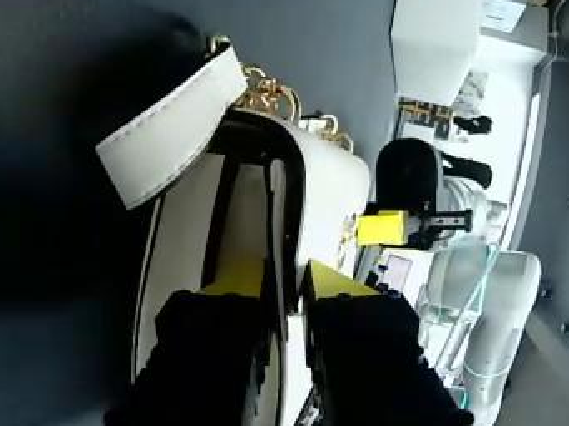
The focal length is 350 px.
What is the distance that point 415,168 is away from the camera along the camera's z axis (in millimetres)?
340

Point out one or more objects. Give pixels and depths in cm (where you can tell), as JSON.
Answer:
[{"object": "stitched white strap", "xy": [172, 140], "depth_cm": 8.6}, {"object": "gold chain", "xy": [273, 95]}]

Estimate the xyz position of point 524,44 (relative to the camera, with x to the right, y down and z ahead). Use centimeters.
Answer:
(352.7, -223.0, 378.5)

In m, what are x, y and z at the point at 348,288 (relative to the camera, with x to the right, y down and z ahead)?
(0.019, 0.023, 0.103)

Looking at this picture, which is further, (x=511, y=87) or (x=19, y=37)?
(x=511, y=87)

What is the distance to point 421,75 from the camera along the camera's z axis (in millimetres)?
622

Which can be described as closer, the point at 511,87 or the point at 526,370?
the point at 526,370

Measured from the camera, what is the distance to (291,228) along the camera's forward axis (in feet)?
0.36

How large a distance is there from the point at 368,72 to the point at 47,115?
42.3 centimetres

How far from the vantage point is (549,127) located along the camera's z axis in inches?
158.32

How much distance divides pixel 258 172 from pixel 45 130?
0.211 feet

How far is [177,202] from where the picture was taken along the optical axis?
0.11 meters

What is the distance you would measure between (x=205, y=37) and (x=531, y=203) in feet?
18.61

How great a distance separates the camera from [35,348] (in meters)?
0.09

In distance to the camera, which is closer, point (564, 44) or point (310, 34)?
point (310, 34)

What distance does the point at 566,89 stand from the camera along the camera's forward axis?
362.4cm

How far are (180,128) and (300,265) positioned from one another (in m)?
0.06

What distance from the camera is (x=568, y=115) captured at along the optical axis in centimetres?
364.4
